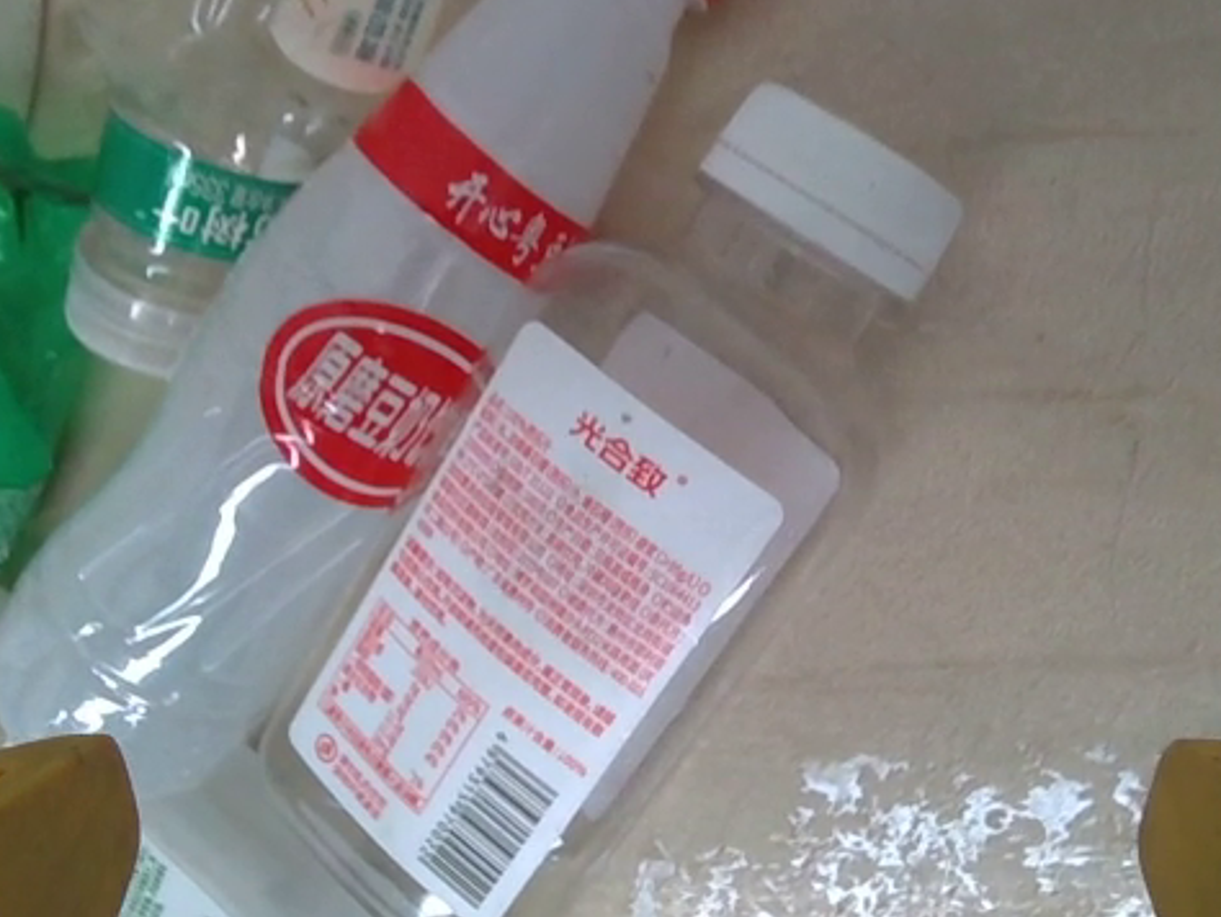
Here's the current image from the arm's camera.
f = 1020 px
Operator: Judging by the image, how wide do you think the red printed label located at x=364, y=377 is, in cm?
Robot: I'd say 3.3 cm.
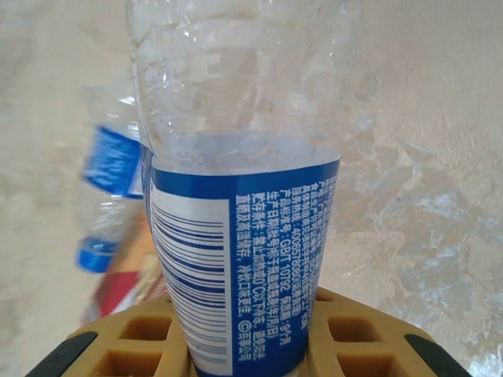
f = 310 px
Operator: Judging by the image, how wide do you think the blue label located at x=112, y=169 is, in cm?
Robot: I'd say 3.7 cm.
